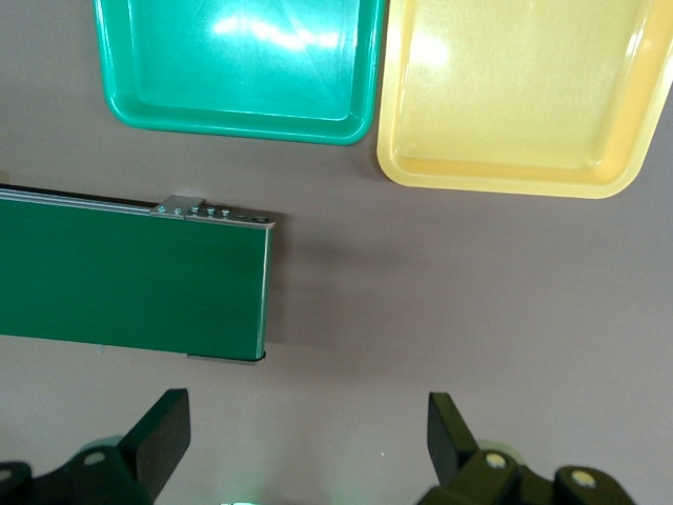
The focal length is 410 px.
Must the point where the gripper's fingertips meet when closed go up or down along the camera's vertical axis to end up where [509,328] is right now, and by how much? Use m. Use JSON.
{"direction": "down", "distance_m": 0.033}

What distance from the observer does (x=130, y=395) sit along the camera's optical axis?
541 millimetres

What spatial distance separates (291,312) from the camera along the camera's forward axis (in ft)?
1.62

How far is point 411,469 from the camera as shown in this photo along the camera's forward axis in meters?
0.59

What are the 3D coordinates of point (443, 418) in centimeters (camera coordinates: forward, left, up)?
(12.7, -3.3, -5.1)

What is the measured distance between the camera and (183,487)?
607 millimetres

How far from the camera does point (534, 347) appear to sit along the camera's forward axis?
51.4 cm

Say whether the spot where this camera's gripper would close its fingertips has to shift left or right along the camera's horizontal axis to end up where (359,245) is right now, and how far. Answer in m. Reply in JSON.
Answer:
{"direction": "right", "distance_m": 0.033}

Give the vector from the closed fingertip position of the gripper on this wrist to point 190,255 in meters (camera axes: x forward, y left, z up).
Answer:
(0.228, 0.132, 0.059)

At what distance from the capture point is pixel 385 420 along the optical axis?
0.56 meters

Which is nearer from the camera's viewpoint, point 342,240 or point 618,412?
point 342,240

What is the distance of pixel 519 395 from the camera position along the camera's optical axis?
54.3 cm

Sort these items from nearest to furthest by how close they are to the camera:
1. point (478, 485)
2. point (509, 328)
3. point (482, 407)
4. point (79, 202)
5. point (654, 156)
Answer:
point (478, 485) → point (79, 202) → point (654, 156) → point (509, 328) → point (482, 407)

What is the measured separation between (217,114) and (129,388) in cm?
37.9

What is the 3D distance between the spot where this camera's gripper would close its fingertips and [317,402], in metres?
0.41

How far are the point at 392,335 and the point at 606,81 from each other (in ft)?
1.15

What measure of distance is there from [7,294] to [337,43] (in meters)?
0.41

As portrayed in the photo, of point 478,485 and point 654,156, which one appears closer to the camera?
point 478,485

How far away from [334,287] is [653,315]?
0.39 metres

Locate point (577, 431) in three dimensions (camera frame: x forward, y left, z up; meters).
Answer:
(0.568, -0.336, -0.250)

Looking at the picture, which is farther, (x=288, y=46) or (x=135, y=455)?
(x=288, y=46)

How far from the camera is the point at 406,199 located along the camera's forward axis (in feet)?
1.45

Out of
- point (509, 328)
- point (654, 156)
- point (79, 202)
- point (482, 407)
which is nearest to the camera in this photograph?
point (79, 202)

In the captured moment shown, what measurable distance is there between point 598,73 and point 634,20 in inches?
1.93

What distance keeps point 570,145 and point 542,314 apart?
0.20 meters

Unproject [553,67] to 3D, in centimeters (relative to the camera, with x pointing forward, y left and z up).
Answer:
(38.8, -20.6, 17.9)

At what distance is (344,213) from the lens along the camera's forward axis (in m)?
0.45
